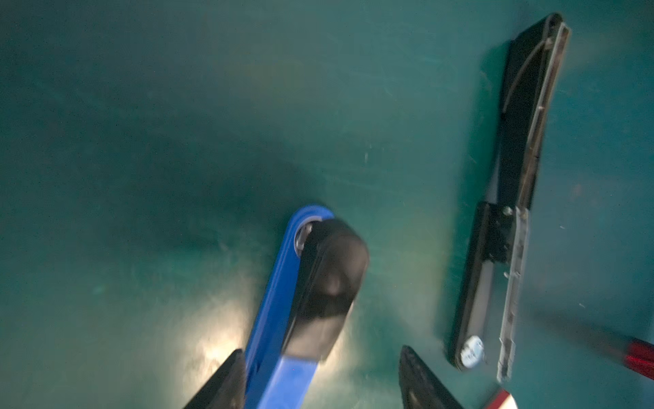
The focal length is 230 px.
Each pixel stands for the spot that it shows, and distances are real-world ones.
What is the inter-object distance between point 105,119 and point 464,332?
0.29 m

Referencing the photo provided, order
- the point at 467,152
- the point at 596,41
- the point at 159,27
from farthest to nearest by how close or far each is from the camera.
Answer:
the point at 596,41
the point at 467,152
the point at 159,27

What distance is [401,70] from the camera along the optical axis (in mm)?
164

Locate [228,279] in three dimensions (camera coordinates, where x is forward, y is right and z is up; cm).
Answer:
(14.3, -5.8, -3.3)

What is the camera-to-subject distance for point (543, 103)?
17.8 centimetres

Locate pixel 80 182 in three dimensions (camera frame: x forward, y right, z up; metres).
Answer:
(0.113, -0.120, 0.019)

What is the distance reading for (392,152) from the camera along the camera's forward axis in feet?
0.56

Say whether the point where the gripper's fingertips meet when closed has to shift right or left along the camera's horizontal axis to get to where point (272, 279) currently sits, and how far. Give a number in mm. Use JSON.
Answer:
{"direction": "left", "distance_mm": 31}

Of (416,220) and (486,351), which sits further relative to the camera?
(486,351)

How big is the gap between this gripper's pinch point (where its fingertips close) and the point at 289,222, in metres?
0.08

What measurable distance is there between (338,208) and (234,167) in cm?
7.2

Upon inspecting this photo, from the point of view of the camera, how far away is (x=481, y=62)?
0.19 meters

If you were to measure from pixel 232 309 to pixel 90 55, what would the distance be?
0.462ft

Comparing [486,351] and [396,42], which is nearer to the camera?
[396,42]

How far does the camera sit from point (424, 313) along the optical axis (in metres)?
0.20

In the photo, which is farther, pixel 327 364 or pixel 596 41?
pixel 596 41

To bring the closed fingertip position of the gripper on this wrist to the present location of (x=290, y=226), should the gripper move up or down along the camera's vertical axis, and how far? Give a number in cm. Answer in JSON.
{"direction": "up", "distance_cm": 4.9}

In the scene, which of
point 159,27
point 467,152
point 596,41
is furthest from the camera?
point 596,41

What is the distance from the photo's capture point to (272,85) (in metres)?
0.14

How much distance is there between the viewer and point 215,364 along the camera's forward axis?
0.15 m

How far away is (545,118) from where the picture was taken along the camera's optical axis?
179 millimetres

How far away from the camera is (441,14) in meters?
0.17

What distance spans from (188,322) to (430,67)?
0.765 ft

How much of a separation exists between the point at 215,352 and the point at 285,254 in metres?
0.07

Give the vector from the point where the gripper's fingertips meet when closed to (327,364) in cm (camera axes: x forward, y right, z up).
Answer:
(8.1, 0.5, -4.9)

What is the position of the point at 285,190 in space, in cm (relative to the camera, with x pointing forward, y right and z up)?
(14.7, -2.3, 1.9)
